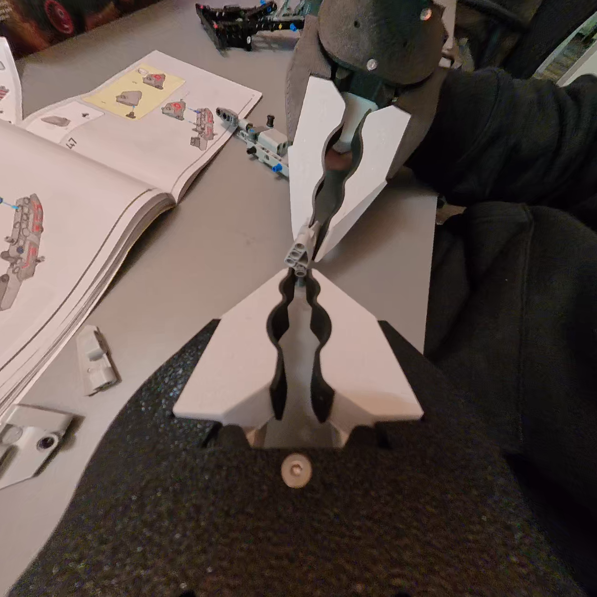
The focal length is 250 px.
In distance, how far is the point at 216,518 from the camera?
0.04 m

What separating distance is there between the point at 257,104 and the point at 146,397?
0.33m

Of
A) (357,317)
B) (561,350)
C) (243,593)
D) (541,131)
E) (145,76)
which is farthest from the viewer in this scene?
(145,76)

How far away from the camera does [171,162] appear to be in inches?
8.18

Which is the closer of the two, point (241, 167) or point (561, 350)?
point (561, 350)

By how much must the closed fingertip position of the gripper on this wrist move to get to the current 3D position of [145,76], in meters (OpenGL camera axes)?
(-0.158, 0.214, -0.106)

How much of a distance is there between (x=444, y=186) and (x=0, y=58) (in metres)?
0.43

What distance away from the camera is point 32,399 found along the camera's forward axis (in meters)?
0.12

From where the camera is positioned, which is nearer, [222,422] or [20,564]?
[222,422]

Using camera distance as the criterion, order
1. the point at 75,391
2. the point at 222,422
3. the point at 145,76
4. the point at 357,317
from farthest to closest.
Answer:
the point at 145,76
the point at 75,391
the point at 357,317
the point at 222,422

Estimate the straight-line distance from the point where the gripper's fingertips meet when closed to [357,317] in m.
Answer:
0.06

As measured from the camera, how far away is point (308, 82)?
146 millimetres

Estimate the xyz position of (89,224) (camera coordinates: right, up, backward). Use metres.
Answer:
(-0.129, 0.045, -0.154)

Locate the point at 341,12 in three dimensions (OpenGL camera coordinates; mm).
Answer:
(24, 160, -140)

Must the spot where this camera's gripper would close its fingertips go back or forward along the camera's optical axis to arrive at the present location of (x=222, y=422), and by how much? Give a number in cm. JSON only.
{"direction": "back", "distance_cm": 9.0}

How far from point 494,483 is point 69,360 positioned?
18.6 centimetres

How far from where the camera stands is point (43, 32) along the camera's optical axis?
23.8 centimetres

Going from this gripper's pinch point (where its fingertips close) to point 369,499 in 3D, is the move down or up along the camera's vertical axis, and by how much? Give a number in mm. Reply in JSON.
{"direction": "down", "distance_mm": 51}

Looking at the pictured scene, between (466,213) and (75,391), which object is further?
(466,213)

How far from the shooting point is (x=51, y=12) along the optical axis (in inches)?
9.37

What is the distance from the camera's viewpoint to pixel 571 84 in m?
0.24

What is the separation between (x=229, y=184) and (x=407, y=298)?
0.594ft

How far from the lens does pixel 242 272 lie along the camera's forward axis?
184 millimetres

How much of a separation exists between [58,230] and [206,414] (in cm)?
16.6

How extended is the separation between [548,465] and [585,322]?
0.09 meters

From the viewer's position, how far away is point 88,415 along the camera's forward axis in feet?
0.42

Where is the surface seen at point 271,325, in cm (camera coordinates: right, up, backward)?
(-1.0, -1.0, -9.5)
